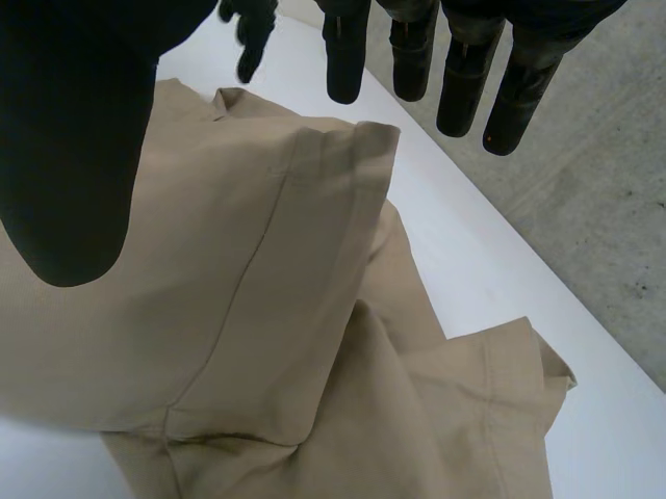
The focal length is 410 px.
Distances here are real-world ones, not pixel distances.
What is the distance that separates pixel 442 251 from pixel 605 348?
0.895 ft

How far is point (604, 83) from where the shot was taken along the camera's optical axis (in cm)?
59.2

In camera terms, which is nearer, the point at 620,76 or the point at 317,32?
the point at 620,76

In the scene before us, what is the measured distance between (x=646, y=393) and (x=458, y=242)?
31.7cm

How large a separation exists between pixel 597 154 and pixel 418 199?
0.27 m

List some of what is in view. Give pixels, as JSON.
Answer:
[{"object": "folded hem", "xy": [360, 198]}]

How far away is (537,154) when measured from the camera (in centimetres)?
66.2

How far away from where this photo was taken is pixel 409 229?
0.55 metres

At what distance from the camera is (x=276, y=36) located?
757 mm

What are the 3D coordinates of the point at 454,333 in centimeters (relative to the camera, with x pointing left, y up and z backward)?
(-13.7, -9.5, -44.8)

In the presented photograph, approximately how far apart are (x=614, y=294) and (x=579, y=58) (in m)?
0.36

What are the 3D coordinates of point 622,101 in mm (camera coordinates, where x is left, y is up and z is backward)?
(-418, 207, -578)

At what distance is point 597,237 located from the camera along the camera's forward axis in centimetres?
61.1

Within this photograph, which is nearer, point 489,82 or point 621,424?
point 621,424

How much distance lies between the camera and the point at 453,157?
76.0 centimetres

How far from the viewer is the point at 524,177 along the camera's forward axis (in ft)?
2.22

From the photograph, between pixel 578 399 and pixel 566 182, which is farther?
pixel 566 182

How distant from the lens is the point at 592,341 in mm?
567
